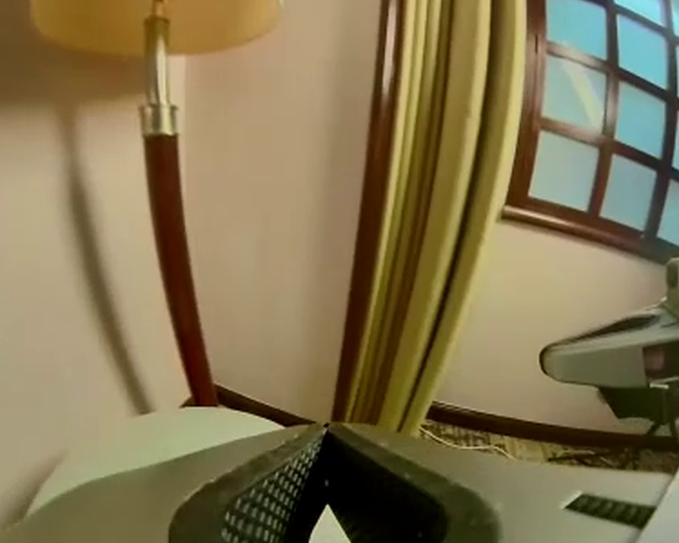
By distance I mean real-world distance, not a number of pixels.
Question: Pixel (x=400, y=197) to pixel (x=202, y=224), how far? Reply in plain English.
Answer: The 3D distance between pixel (x=400, y=197) and pixel (x=202, y=224) comes to 61.4 cm.

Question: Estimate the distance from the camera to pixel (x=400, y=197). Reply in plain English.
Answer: In this image, the depth of pixel (x=400, y=197) is roughly 68.2 cm.

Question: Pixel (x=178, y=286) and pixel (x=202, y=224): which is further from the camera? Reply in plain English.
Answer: Out of pixel (x=178, y=286) and pixel (x=202, y=224), the one further from the camera is pixel (x=202, y=224).

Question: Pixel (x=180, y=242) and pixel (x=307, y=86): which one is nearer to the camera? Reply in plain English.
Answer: In this photo, of pixel (x=180, y=242) and pixel (x=307, y=86), the one closer to the camera is pixel (x=180, y=242).

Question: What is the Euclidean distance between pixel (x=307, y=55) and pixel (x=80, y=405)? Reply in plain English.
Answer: The distance of pixel (x=307, y=55) from pixel (x=80, y=405) is about 109.3 cm.

